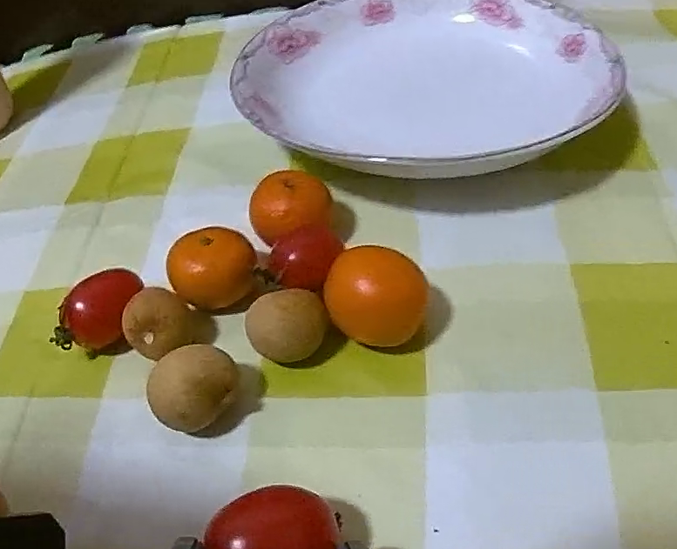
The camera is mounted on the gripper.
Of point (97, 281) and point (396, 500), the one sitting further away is point (97, 281).
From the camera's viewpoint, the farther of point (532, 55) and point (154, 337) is point (532, 55).
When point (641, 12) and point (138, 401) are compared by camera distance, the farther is point (641, 12).
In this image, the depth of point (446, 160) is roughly 24 centimeters.
